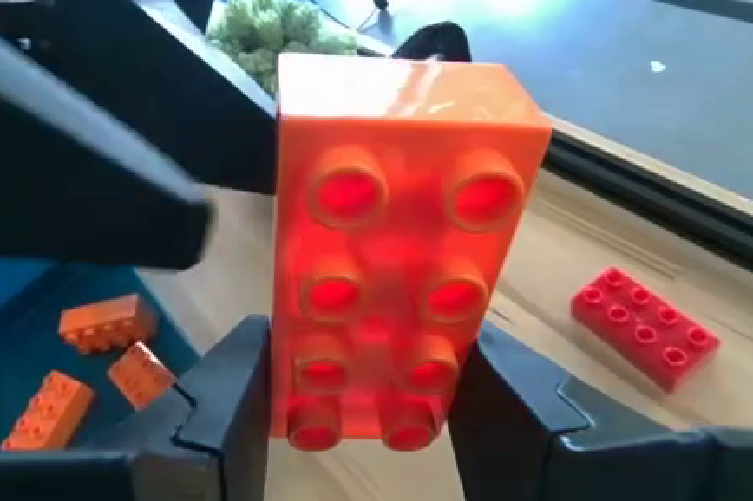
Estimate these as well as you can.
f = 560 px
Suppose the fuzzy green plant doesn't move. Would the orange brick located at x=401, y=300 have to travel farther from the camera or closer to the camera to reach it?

farther

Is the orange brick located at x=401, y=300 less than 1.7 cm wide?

no

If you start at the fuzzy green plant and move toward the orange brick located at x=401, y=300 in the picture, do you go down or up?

down

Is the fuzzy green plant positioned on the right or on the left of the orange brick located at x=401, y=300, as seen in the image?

left

